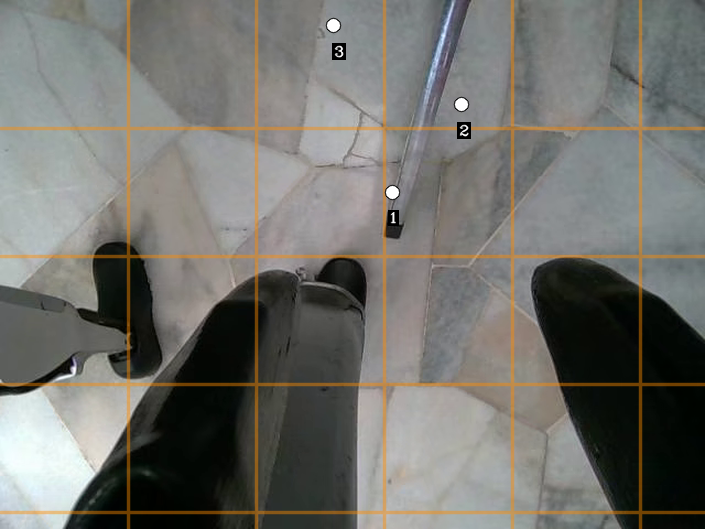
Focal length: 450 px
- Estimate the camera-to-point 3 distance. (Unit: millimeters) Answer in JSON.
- {"estimate_mm": 569}
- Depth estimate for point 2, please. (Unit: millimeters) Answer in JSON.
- {"estimate_mm": 579}
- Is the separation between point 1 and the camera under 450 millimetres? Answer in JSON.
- {"estimate": false}
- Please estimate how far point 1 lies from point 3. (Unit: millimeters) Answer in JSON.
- {"estimate_mm": 227}
